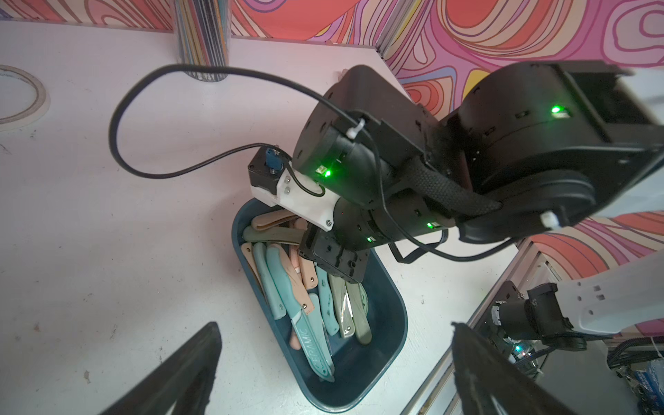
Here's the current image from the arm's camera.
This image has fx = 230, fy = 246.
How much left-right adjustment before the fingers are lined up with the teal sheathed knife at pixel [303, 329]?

Left by 3.6 cm.

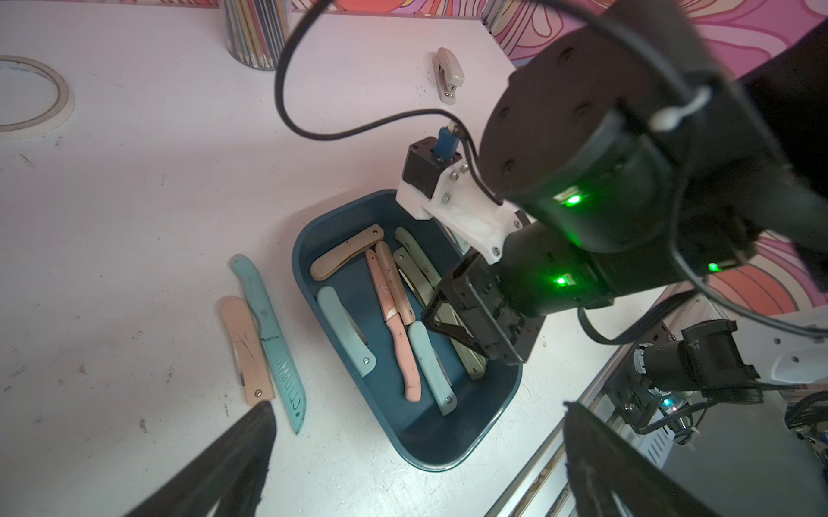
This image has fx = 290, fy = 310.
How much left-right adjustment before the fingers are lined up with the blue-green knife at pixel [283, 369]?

Left by 12.1 cm.

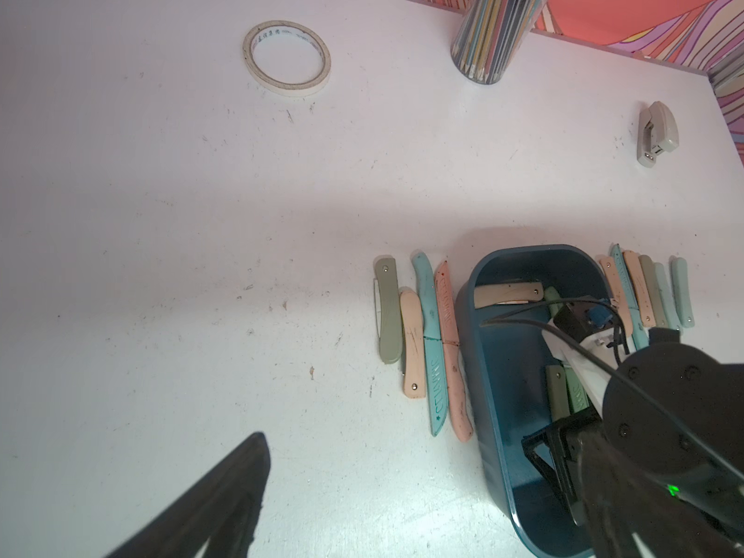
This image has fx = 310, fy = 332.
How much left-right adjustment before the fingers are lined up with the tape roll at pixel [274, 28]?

Left by 16.5 cm.

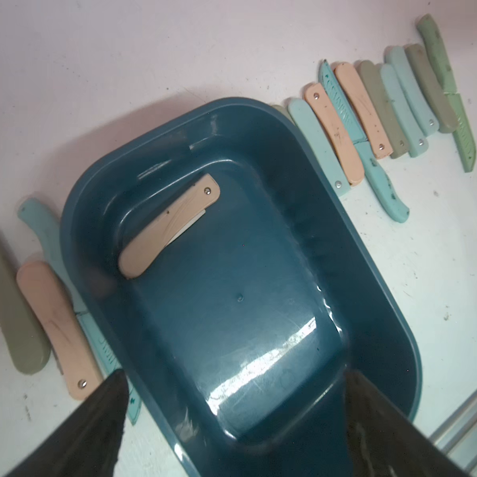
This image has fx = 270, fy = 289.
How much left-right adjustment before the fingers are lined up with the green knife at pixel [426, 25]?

Right by 21.8 cm.

